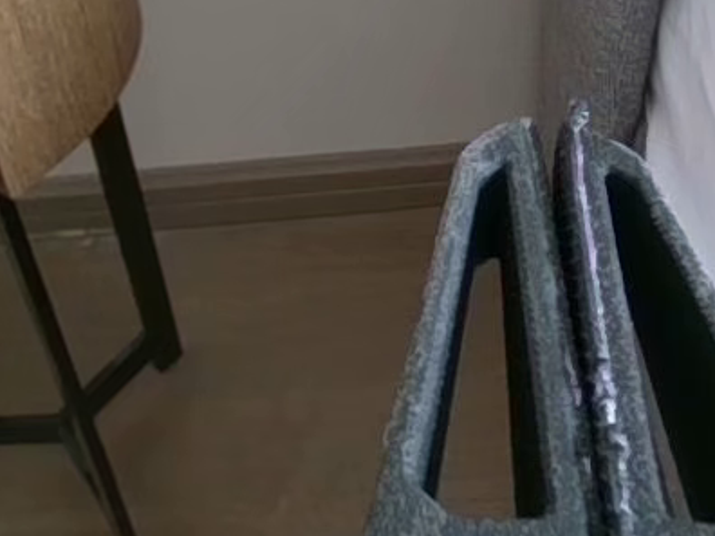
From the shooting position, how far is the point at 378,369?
111.6 centimetres

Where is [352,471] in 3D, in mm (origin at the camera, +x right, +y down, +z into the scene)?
(0, 178, 1045)

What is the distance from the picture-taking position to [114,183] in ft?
3.37

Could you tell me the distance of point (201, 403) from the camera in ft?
3.63

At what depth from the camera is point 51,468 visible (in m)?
1.08

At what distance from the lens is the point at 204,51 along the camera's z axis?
44.98 inches

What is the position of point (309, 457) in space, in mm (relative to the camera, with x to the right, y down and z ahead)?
(-38, 168, 1062)

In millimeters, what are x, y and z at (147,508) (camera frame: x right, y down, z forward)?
(-177, 206, 1041)

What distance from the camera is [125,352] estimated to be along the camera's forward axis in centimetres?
111.6

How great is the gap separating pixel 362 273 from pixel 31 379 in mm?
331

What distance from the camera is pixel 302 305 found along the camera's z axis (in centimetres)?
117.1

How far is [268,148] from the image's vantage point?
1246 millimetres

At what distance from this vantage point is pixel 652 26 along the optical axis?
2.587ft
